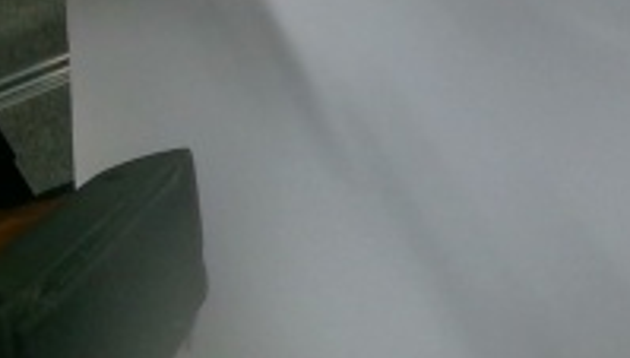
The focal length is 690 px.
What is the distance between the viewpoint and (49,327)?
0.07m

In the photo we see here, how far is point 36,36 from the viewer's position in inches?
61.56

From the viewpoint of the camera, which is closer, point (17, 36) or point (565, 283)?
point (565, 283)

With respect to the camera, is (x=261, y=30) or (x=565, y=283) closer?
(x=565, y=283)

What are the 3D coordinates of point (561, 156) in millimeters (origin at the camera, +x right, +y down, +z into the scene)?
(84, -7, 223)

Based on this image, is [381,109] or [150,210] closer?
[150,210]

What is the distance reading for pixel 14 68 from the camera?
1518 millimetres

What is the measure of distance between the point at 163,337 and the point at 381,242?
5.59 inches

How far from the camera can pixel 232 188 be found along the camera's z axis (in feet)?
0.84

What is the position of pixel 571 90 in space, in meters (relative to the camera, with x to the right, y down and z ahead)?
(0.093, -0.032, 0.238)

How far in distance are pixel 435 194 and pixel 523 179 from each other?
0.03 m

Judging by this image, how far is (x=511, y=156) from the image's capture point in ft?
0.75

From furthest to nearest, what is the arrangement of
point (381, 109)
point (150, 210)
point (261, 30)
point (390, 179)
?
point (261, 30) → point (381, 109) → point (390, 179) → point (150, 210)

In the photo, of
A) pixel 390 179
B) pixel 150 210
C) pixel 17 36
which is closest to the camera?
pixel 150 210

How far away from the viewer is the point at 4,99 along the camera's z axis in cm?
146.3

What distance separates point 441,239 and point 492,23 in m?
0.10

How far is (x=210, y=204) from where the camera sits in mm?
256

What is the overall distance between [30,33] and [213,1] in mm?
1386

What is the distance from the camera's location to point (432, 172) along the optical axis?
0.771ft

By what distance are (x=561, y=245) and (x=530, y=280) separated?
15mm

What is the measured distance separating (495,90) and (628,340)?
10.5 centimetres

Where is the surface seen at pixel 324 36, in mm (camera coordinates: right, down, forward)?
(5, -60, 292)

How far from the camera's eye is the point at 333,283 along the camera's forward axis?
222mm
